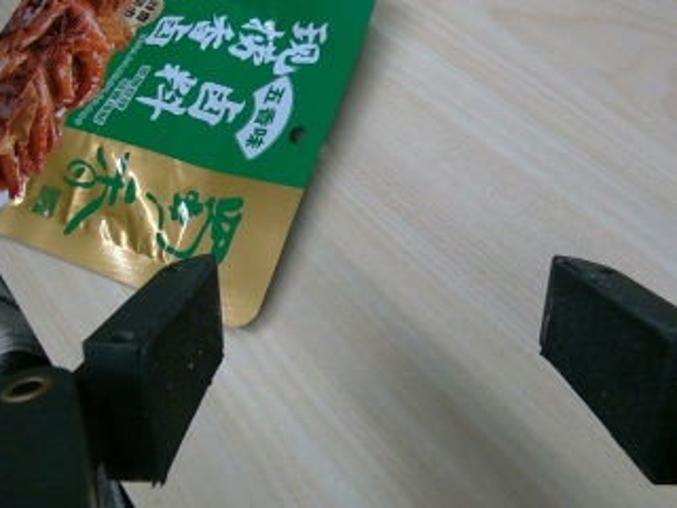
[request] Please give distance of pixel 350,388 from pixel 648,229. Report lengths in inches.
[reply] approx 4.6 in
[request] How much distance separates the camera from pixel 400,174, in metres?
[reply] Estimated at 0.183 m.
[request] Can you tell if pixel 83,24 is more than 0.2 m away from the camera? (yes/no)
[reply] yes
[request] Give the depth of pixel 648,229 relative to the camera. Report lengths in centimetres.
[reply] 15.5 cm.
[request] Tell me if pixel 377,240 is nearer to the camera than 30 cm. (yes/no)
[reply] yes
